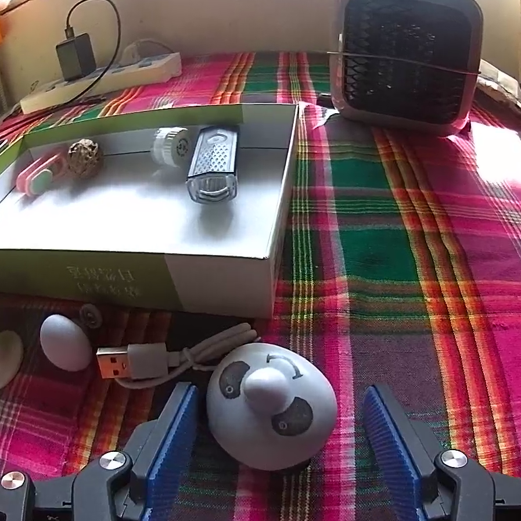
Query: Which of the shallow box near 125,236 and the white egg near 67,346 is at the greater distance from the camera?
Result: The shallow box.
Query: How far back from the lens is the plaid cloth (centimeters)? Round it.
Result: 16 cm.
Query: Give me the width of the round white panda gadget near 270,401, please. In centimeters, please. Round it.
Result: 4 cm.
